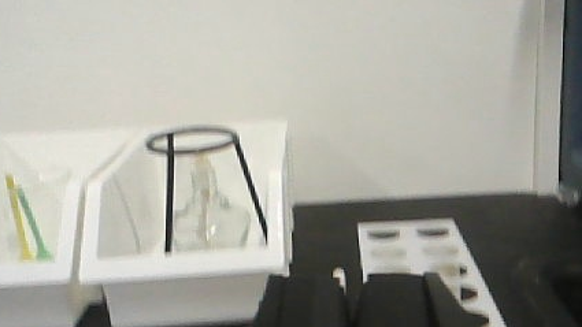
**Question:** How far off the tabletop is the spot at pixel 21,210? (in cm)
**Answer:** 8.3 cm

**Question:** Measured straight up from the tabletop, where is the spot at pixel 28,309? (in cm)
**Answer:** 2.4 cm

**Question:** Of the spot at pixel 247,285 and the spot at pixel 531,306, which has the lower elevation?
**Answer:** The spot at pixel 531,306

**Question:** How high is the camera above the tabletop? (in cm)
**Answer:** 28.6 cm

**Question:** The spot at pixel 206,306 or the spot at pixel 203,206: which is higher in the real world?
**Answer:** The spot at pixel 203,206

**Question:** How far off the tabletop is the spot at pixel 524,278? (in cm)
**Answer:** 0.0 cm

